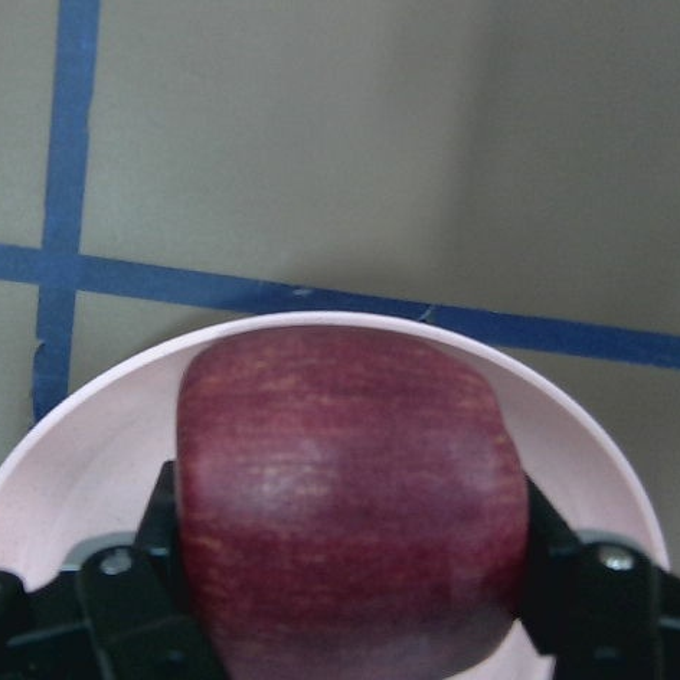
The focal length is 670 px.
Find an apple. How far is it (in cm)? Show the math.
Pixel: (353, 486)
Endpoints: (177, 502), (526, 502)
Size in pixels = 526 - 177 = 349 px
Real size: about 6.5 cm
Depth = focal length * real size / size in pixels = 670 * 6.5 / 349 = 12.5 cm
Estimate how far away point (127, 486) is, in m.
0.189
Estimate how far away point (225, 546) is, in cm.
12.1
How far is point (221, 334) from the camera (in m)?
0.159
